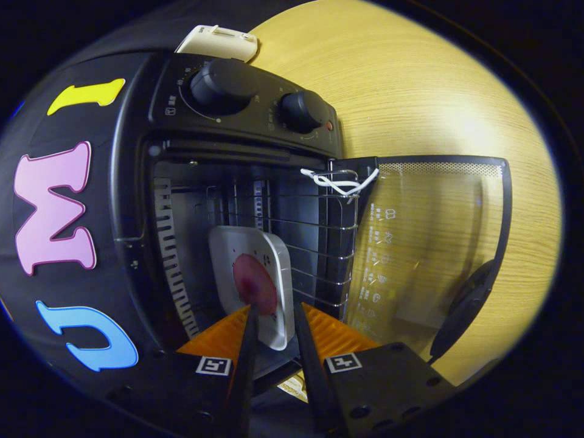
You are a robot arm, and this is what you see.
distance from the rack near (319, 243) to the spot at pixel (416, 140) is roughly 150 mm
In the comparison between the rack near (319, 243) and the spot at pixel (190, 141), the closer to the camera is the spot at pixel (190, 141).
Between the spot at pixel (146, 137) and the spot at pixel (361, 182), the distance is 154 mm.
